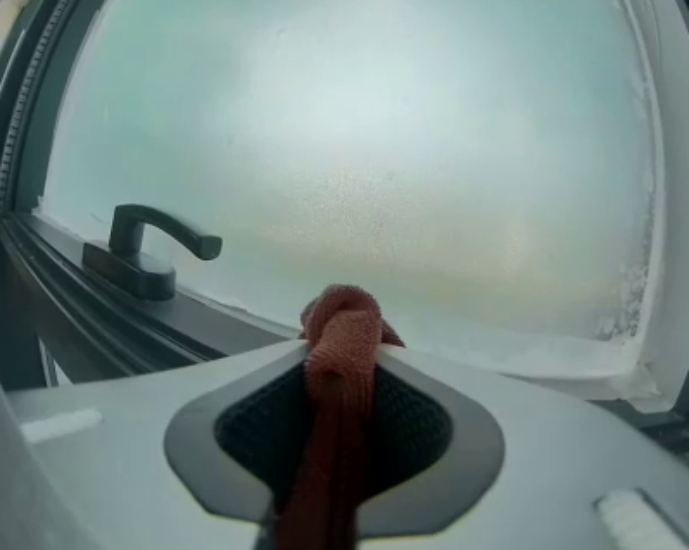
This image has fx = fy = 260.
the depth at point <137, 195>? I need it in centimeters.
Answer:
20.2 cm.
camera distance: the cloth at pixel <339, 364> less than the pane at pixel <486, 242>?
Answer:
Yes.
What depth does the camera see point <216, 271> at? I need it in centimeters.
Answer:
18.7 cm.
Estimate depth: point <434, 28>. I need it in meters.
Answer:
0.119 m.
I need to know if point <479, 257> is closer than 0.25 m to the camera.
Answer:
Yes.
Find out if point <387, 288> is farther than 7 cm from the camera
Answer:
Yes.
